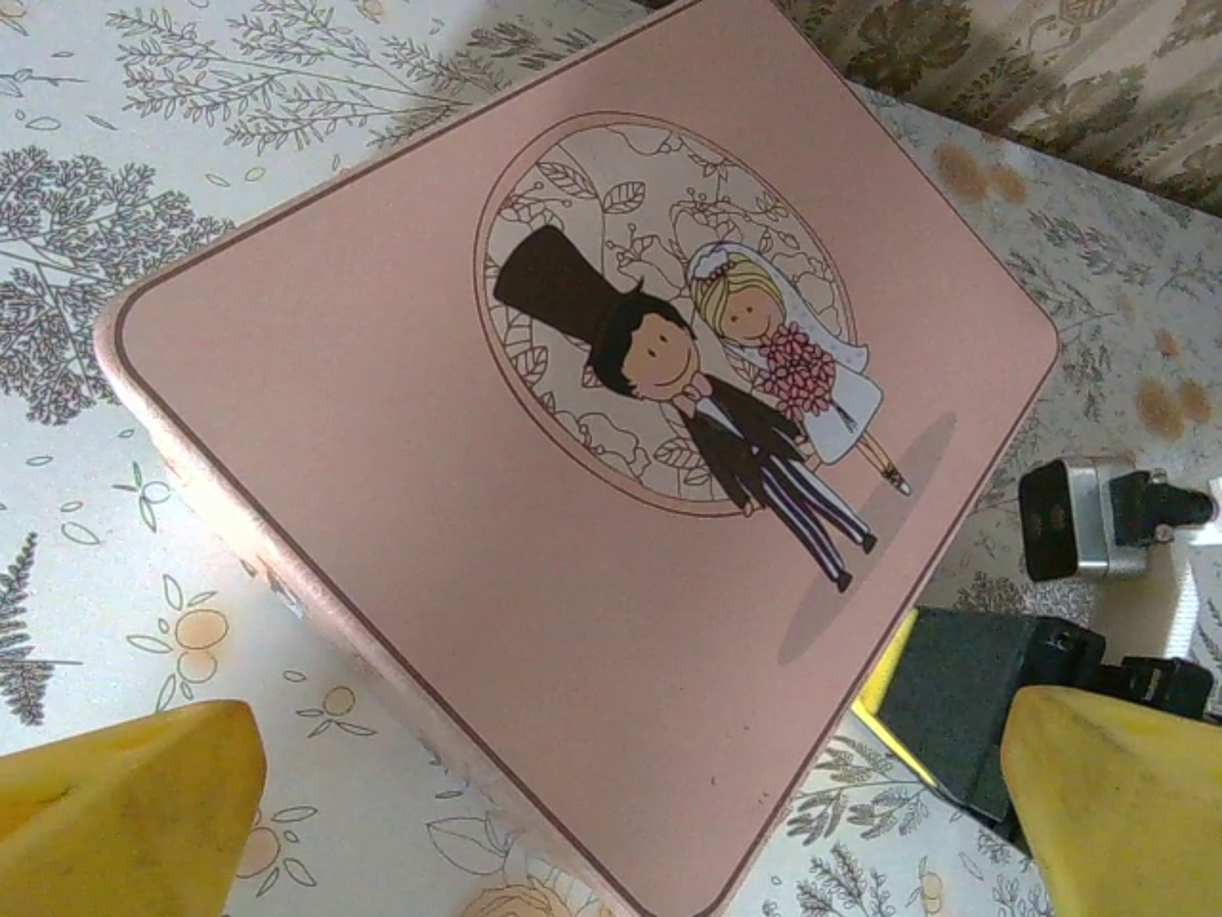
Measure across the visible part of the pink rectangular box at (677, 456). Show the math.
Actual size ≈ 17.4 cm
Endpoints: (386, 156), (873, 657)
Apparent size = sqrt((873 - 386)^2 + (657 - 156)^2) = 699 px
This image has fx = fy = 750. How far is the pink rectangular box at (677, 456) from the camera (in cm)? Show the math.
Depth = focal length * actual size / apparent size = 750 * 17.4 / 699 = 18.7 cm
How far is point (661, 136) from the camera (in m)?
0.214
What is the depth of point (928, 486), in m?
0.218
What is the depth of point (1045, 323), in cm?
26.5
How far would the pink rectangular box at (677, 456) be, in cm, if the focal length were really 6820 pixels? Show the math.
Depth = focal length * actual size / apparent size = 6820 * 17.4 / 699 = 169.8 cm
